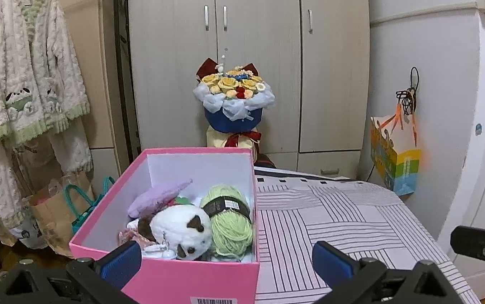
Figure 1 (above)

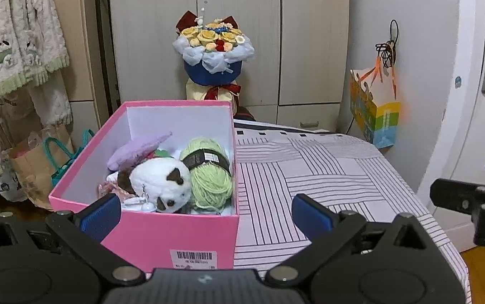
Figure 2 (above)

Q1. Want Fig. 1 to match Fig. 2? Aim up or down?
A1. Down.

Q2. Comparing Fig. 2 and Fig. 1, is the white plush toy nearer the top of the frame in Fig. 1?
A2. No.

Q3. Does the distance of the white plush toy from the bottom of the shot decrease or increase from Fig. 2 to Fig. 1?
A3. Decrease.

